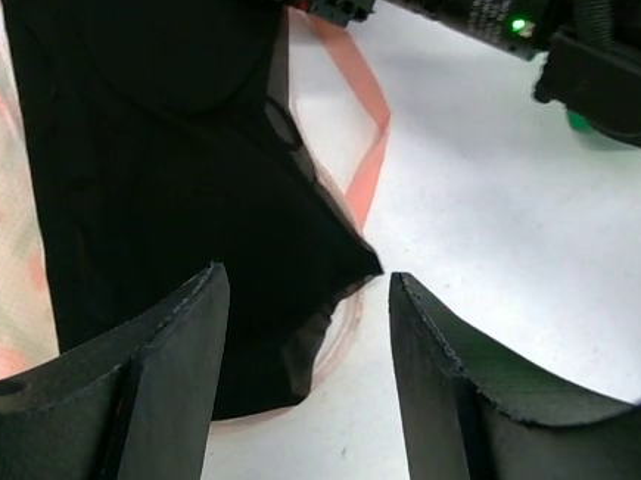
Range to pixel (535, 50)? Give it in m. Just the number. -> 0.262
What is the depth value of pixel (189, 264)? Give it in m. Just the number. -> 0.307
Is the distance from the camera to pixel (619, 155) greater than the distance to pixel (180, 385)? (Y/N) -> Y
Which is closer to where the photo was taken from, pixel (329, 58) or pixel (235, 49)? -> pixel (235, 49)
